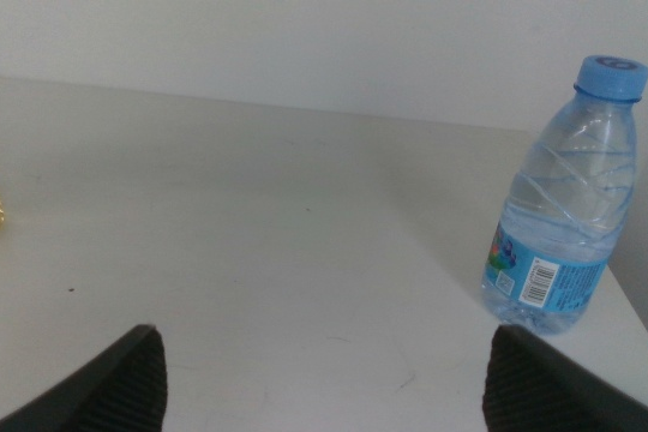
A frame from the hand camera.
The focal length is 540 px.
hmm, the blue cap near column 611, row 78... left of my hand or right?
right

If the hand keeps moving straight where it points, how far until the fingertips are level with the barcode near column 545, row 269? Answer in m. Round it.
Still 0.18m.

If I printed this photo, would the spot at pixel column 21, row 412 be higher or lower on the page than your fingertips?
In the photo, the spot at pixel column 21, row 412 appears lower than the fingertips.

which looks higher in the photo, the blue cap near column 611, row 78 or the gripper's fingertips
In the photo, the blue cap near column 611, row 78 appears higher than the gripper's fingertips.

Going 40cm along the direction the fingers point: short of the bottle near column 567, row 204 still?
No

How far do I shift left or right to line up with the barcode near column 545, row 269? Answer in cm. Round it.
It comes to 13cm to the right.

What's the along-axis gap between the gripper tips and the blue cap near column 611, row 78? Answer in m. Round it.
Close to 0.17m.

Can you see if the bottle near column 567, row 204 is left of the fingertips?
No

